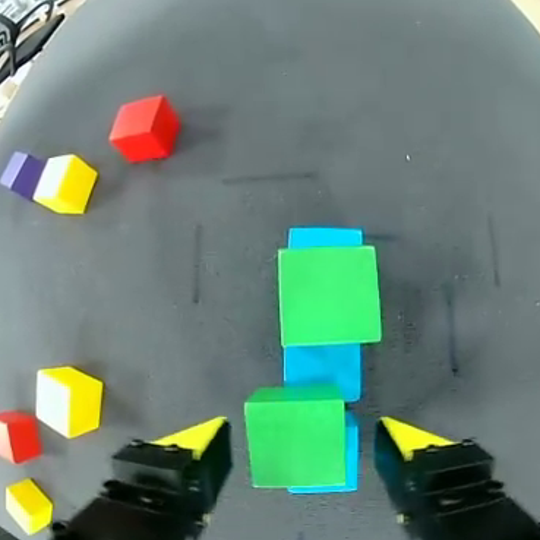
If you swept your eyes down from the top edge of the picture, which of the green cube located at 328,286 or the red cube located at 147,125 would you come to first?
the red cube

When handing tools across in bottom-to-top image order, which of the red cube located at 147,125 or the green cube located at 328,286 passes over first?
the green cube

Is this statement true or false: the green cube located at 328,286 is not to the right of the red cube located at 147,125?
false

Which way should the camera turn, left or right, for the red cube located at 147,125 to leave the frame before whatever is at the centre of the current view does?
right

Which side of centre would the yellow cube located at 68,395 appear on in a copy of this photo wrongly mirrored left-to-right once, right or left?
right

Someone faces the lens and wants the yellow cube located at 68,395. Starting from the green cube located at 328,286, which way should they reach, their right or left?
right

